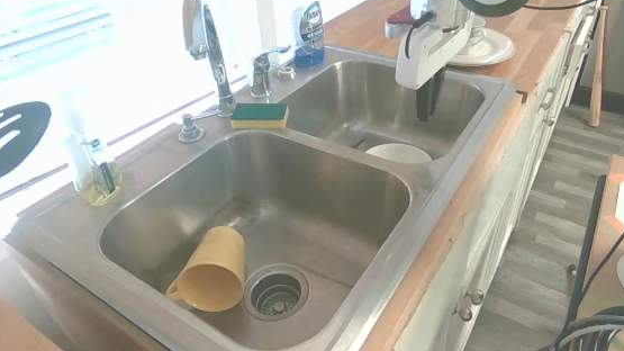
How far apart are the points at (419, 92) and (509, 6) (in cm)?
23.5
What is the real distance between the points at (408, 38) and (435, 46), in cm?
7.5
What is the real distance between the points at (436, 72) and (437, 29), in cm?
10.8
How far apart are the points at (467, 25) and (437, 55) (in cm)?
11.0
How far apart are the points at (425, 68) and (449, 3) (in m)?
0.093
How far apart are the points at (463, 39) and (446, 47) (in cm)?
7.4
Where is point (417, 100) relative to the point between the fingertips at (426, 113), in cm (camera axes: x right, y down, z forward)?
-2.2, -1.8, -3.6
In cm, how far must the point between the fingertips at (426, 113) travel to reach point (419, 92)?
6.2
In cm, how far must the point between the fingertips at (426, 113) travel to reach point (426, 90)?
7.0
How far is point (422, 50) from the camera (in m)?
0.607
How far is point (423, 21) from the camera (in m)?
0.612
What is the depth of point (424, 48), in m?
0.611
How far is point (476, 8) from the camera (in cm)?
52.0
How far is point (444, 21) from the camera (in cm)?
62.5
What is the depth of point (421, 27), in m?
0.616
